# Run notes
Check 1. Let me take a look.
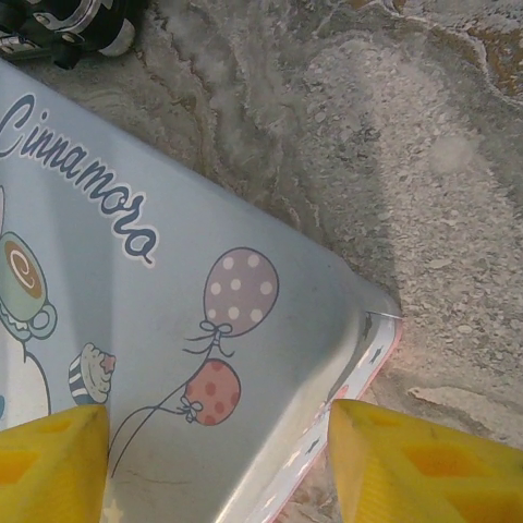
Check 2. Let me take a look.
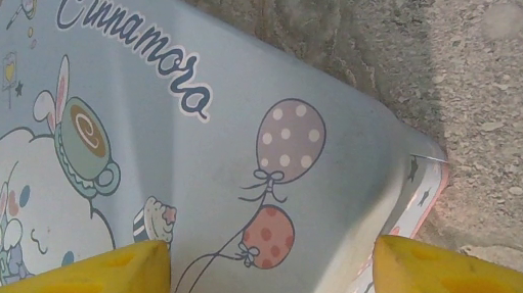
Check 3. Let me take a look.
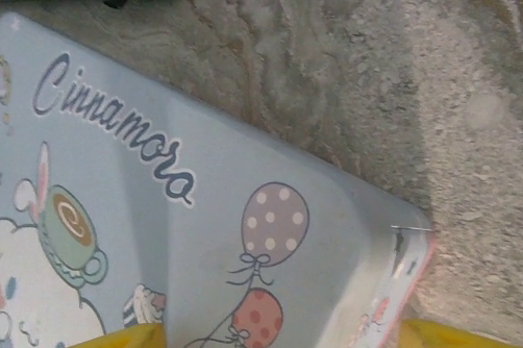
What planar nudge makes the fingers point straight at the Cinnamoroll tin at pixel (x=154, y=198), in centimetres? Left: 3.3 centimeters, up: 2.5 centimeters.
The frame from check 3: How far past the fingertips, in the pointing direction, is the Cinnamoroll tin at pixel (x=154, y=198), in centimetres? About 2.3 centimeters.
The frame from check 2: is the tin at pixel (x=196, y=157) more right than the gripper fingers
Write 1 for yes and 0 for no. 0
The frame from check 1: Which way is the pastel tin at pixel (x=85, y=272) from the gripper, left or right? Left.
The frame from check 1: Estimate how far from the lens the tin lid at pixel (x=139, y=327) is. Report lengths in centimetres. About 9.6 centimeters.
